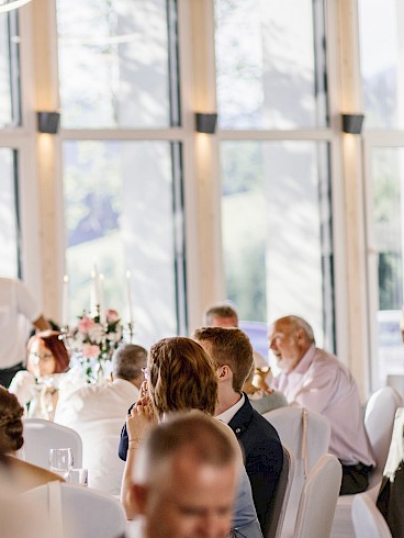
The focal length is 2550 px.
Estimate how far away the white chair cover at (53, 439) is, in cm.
1139.8
